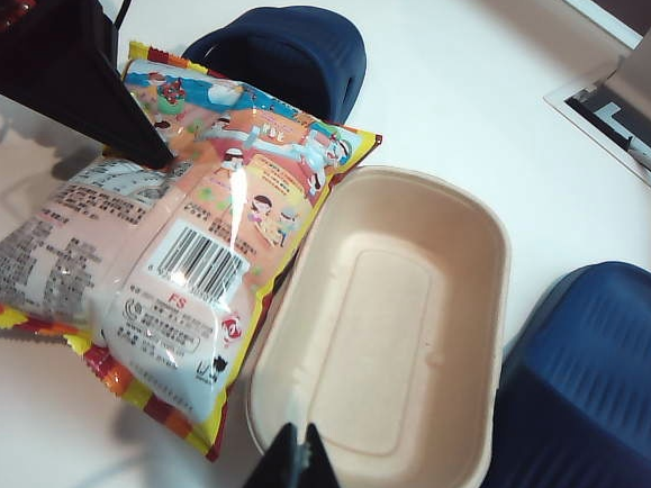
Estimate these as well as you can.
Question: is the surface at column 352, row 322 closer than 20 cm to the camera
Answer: no

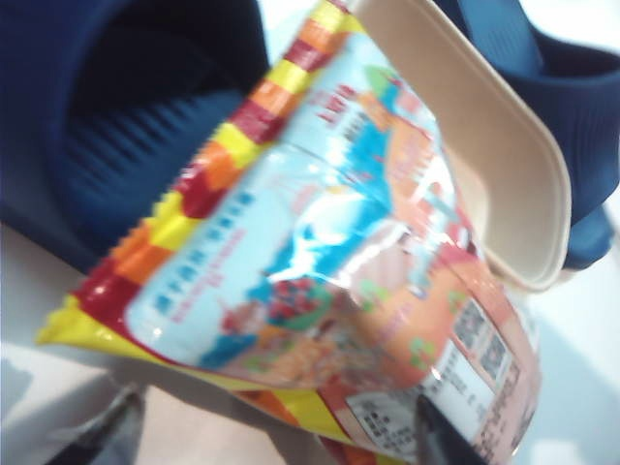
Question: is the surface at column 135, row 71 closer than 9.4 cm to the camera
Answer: no

